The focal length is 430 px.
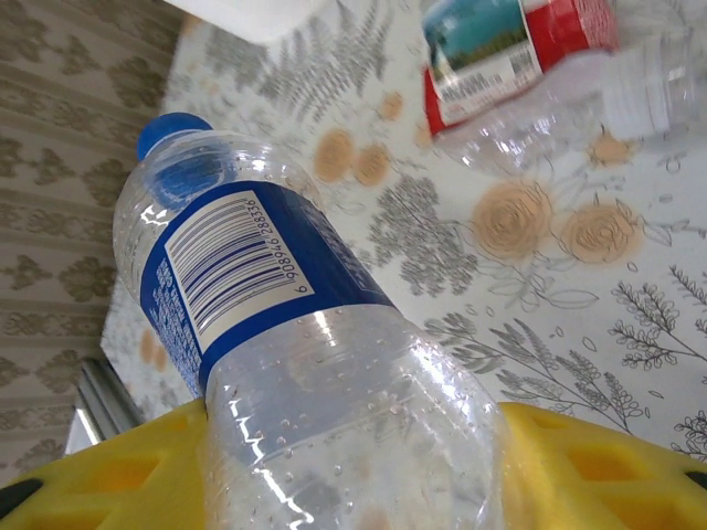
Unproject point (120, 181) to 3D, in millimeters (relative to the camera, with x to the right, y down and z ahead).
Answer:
(-332, -117, 603)

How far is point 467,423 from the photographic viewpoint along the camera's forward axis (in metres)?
0.072

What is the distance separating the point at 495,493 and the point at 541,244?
155 mm

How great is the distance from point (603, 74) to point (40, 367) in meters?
0.725

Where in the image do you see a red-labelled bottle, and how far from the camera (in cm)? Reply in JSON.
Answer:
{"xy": [497, 50], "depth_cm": 19.6}

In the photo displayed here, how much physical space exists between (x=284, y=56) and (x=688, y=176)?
0.319 meters

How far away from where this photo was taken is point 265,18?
349 millimetres

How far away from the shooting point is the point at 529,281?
0.674 feet

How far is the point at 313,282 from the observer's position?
0.269 feet

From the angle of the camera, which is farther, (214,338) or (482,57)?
(482,57)

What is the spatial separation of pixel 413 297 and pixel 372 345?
17.6 cm

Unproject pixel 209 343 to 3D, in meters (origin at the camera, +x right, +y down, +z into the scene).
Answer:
(-0.027, 0.015, 0.079)

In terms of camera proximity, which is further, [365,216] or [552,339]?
[365,216]

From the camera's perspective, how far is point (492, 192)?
0.224m

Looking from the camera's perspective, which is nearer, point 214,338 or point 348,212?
point 214,338

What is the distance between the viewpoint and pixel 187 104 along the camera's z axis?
1.641 ft

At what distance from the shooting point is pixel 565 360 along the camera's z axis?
0.624 ft

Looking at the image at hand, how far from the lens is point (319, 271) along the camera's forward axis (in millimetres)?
85
